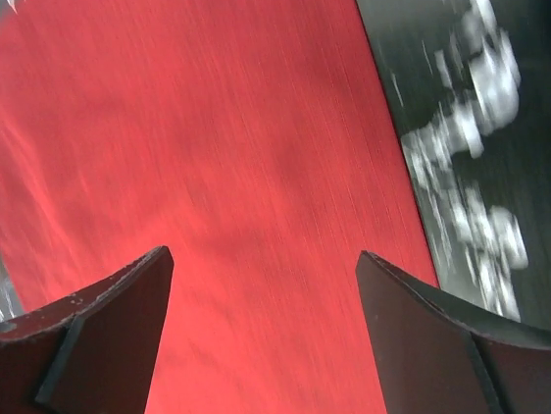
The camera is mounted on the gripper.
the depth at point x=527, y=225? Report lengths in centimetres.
17.8
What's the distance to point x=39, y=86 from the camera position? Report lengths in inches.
13.5
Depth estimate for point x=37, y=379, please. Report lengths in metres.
0.063
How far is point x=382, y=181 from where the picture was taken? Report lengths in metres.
0.207
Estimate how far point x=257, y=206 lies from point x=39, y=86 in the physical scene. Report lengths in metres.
0.248
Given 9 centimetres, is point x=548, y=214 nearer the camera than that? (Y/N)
N
